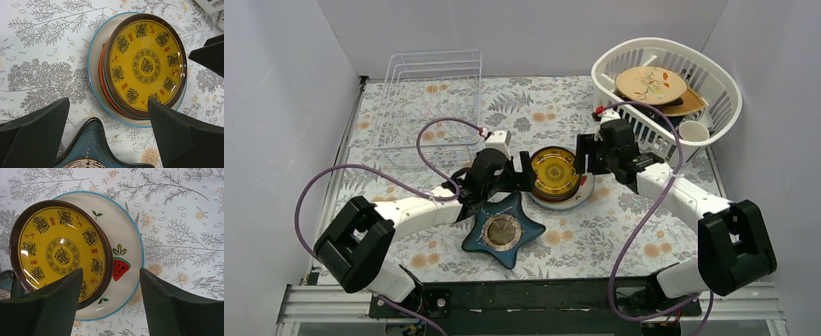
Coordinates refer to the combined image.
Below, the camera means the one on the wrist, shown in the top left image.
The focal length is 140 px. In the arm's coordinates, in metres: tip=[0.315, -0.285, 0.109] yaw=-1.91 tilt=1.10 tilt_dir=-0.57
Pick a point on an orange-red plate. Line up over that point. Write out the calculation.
Orange-red plate: at (102, 73)
Spot straight below the gripper: (87, 104)
Error right in the picture ~ 0.004 m
Error up in the picture ~ 0.040 m
Picture right, in the arm's axes = (cos(yaw), sin(yaw)) = (cos(-1.91), sin(-1.91)) = (-0.333, -0.943)
Picture up, in the arm's axes = (-sin(yaw), cos(yaw)) = (0.943, -0.333)
Move = error right * picture right + error up * picture up = 0.004 * (-0.333, -0.943) + 0.040 * (0.943, -0.333) = (0.036, -0.017) m
Goal = tip + move = (0.315, -0.285) + (0.036, -0.017) = (0.351, -0.302) m
Distance to move = sqrt(0.036**2 + (-0.017)**2) = 0.040 m
Lined up before the move (within 0.02 m)? 0.040 >= 0.02, so no
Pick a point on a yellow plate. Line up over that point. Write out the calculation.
Yellow plate: at (147, 64)
Spot straight below the gripper: (87, 104)
Error right in the picture ~ 0.078 m
Error up in the picture ~ 0.061 m
Picture right, in the arm's axes = (cos(yaw), sin(yaw)) = (cos(-1.91), sin(-1.91)) = (-0.333, -0.943)
Picture up, in the arm's axes = (-sin(yaw), cos(yaw)) = (0.943, -0.333)
Move = error right * picture right + error up * picture up = 0.078 * (-0.333, -0.943) + 0.061 * (0.943, -0.333) = (0.032, -0.094) m
Goal = tip + move = (0.315, -0.285) + (0.032, -0.094) = (0.347, -0.379) m
Distance to move = sqrt(0.032**2 + (-0.094)**2) = 0.099 m
Lined up before the move (within 0.02 m)? 0.099 >= 0.02, so no
